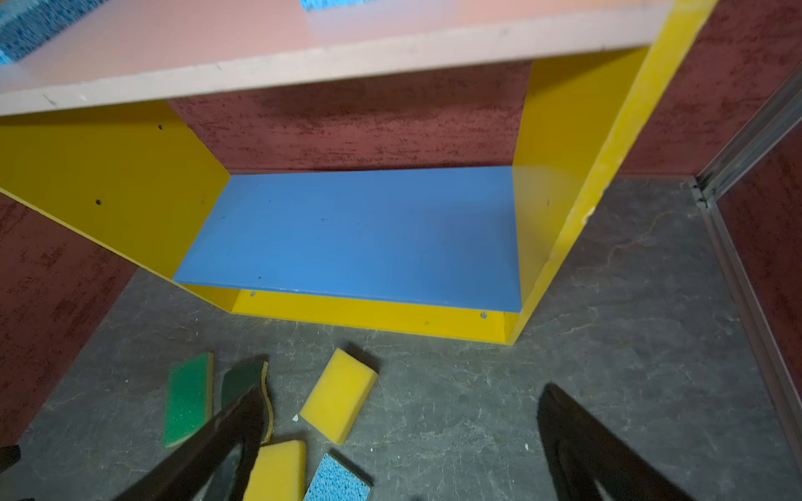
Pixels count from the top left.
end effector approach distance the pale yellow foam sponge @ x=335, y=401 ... 20.2 cm
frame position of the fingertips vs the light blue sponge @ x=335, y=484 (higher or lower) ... higher
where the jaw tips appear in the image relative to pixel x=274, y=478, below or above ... above
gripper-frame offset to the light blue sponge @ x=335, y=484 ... left: 7.9 cm, down: 33.4 cm, forward: 13.4 cm
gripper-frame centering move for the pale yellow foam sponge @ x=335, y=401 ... left: 8.7 cm, down: 27.5 cm
